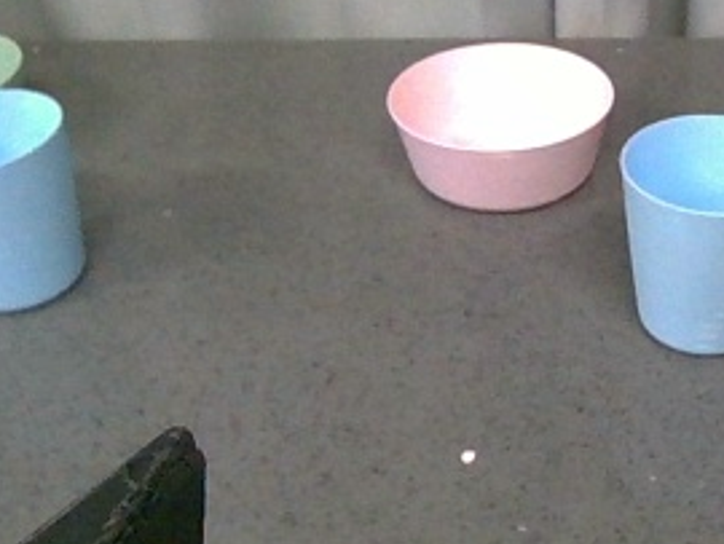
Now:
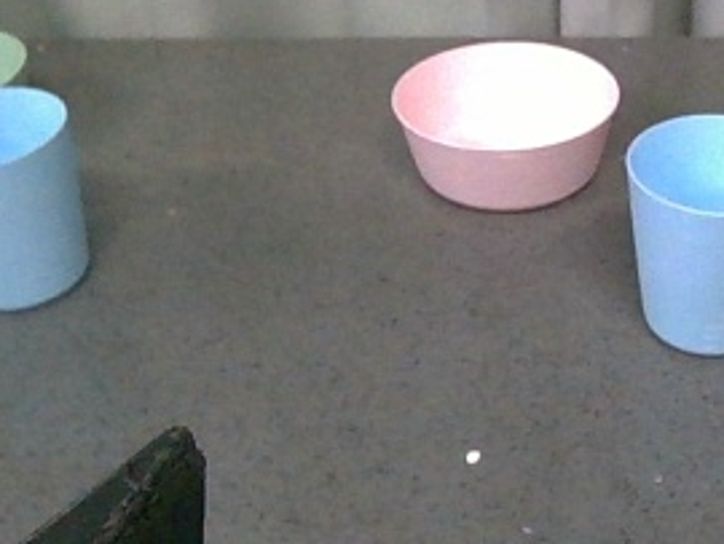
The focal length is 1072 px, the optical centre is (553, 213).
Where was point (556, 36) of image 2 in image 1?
[551, 37]
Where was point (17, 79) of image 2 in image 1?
[13, 81]
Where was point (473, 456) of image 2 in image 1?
[468, 456]
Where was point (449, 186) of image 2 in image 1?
[444, 187]
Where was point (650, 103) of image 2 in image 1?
[644, 103]
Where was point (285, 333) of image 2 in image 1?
[281, 334]
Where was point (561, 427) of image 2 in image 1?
[556, 426]
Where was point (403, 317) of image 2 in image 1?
[399, 317]
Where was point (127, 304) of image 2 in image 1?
[123, 305]
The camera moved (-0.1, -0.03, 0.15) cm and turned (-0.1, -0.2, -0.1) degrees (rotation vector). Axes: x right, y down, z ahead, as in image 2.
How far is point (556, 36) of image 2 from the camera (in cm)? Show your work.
Same point in image 1: (551, 37)
Lens distortion: small
With the camera's turn undone = (551, 37) rotated by (0.1, 0.2, 0.1) degrees = (555, 35)
Shift in x = 555 − 556 = -1 px, too small to triangulate
Depth ≈ 76.5 cm
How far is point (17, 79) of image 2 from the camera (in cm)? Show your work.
Same point in image 1: (13, 81)
Lens distortion: small
With the camera's turn undone = (13, 81) rotated by (0.1, 0.2, 0.1) degrees = (18, 78)
Shift in x = 18 − 17 = 1 px, too small to triangulate
Depth ≈ 62.1 cm
